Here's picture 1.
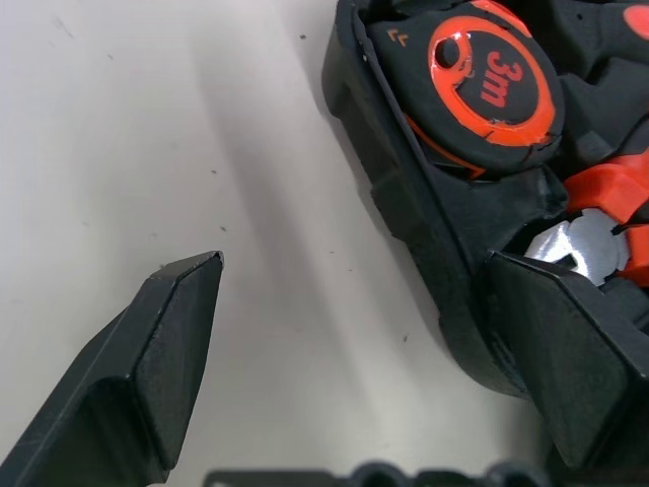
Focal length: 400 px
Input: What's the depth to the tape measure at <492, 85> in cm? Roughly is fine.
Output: 12
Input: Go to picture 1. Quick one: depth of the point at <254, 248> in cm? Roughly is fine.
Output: 11
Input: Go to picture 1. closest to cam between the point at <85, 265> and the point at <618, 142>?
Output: point at <85, 265>
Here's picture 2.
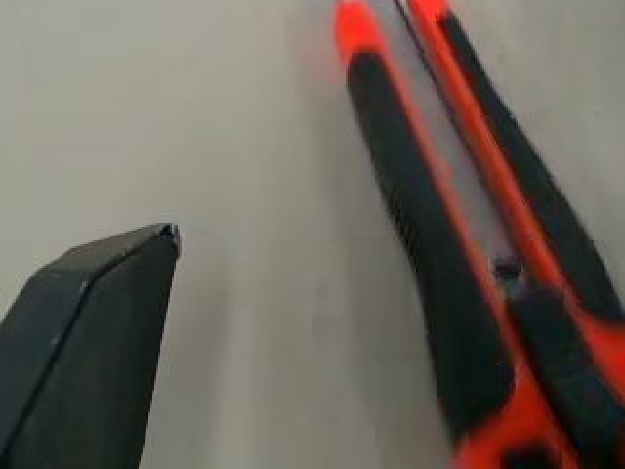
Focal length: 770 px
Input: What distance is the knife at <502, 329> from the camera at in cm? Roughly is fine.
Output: 14
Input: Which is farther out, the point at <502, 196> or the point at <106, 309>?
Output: point at <502, 196>
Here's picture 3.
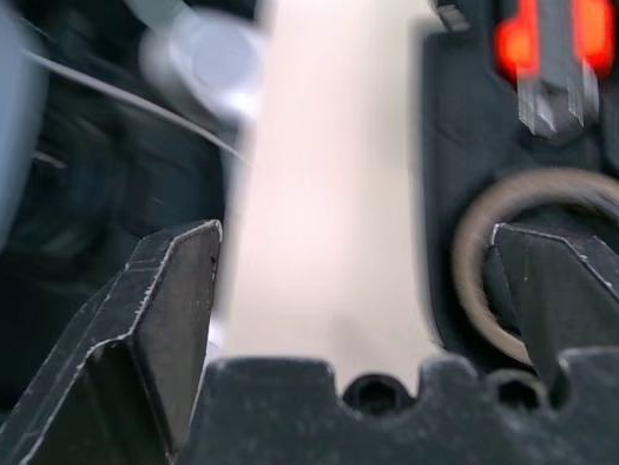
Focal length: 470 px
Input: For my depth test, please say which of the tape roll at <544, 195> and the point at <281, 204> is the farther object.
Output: point at <281, 204>
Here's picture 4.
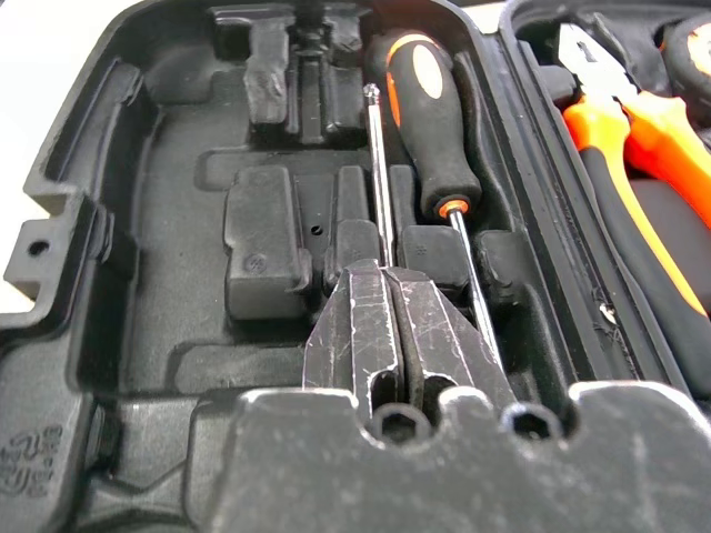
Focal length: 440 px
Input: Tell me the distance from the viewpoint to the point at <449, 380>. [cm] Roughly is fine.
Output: 6
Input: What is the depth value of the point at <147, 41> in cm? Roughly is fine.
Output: 16
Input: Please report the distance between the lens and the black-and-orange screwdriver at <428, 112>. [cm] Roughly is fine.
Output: 15
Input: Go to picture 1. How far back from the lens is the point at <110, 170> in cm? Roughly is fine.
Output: 11
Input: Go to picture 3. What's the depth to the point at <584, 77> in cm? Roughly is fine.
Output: 12
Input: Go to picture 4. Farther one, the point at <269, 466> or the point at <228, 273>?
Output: point at <228, 273>
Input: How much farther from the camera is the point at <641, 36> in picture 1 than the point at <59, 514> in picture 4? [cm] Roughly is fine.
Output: 7
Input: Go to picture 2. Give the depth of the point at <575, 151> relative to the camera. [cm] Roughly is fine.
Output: 17
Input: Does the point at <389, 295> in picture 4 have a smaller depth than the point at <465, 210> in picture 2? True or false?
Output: True.
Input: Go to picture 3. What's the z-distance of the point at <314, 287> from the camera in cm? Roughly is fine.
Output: 16
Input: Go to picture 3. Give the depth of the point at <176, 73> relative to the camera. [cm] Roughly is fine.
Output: 35
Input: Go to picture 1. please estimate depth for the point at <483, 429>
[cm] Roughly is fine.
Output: 12
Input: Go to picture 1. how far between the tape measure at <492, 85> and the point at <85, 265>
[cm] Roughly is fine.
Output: 13
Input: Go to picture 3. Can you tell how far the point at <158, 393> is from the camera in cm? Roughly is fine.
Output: 7
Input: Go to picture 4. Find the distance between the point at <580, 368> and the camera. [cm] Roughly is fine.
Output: 10
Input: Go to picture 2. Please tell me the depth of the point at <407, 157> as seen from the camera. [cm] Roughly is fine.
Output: 16
